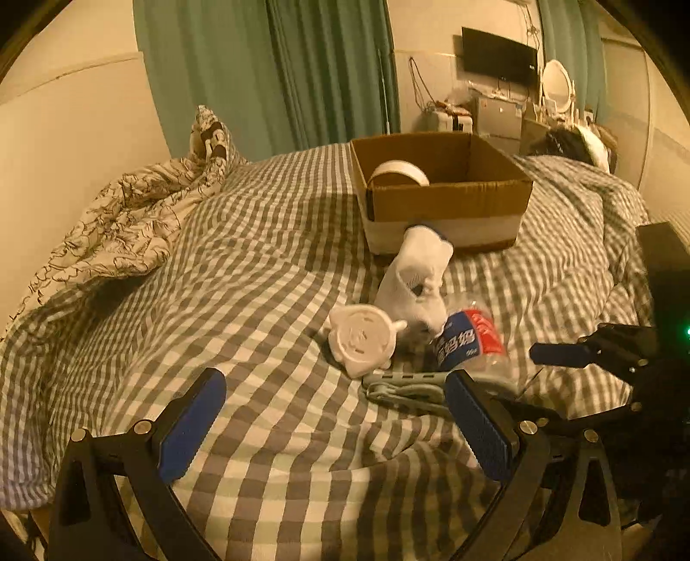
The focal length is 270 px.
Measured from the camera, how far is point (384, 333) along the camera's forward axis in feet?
0.564

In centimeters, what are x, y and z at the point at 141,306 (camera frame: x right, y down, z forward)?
(-30.4, 1.8, 33.7)

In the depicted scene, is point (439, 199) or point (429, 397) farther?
point (439, 199)

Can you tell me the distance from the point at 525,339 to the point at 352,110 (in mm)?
2251

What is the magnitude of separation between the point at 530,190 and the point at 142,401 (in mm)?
412

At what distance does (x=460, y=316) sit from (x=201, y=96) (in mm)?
1218

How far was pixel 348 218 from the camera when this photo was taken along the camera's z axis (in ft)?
1.289

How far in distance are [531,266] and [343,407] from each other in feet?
0.960

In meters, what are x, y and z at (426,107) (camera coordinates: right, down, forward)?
(0.752, -1.539, 1.685)

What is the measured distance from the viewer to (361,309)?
0.179 metres

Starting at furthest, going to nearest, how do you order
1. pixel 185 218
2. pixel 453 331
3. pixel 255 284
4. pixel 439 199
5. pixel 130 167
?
pixel 130 167 → pixel 185 218 → pixel 439 199 → pixel 255 284 → pixel 453 331

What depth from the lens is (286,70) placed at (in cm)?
154.1

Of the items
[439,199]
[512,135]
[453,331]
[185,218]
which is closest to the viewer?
[453,331]

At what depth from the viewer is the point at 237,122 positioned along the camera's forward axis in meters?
1.077

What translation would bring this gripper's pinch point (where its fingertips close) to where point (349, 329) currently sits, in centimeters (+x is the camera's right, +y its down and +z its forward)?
(1.1, -1.2, 4.8)

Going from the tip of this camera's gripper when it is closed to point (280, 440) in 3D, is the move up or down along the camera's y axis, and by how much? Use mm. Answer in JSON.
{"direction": "down", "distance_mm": 31}

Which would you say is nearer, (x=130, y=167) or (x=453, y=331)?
(x=453, y=331)

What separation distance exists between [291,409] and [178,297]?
0.559 ft

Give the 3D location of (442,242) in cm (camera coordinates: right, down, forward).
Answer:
(11.6, -5.7, 26.6)

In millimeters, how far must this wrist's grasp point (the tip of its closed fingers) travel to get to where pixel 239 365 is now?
57

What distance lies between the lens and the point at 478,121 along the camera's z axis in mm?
1388

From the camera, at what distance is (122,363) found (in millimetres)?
267

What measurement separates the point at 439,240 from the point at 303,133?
7.209 ft

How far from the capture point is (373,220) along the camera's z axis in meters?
0.279

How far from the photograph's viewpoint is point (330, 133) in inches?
78.47

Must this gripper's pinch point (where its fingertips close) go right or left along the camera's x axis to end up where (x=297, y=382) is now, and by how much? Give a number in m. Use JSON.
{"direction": "left", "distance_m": 0.022}
